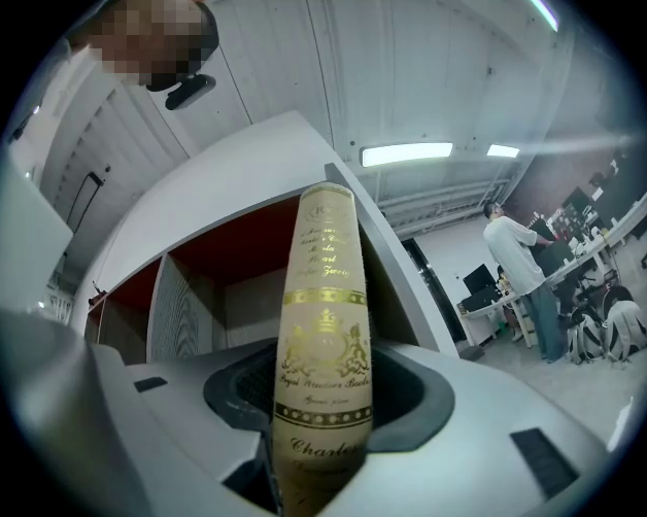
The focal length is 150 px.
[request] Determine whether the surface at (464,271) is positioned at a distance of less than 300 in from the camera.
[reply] Yes.
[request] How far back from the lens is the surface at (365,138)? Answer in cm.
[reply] The surface at (365,138) sits about 149.3 cm away.
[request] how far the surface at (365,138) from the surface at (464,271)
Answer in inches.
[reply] roughly 130.4 in
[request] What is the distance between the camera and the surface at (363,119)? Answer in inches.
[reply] Maybe 51.7 in.
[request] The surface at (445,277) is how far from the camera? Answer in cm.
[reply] 278.2 cm from the camera.
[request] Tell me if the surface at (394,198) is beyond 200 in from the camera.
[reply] No.
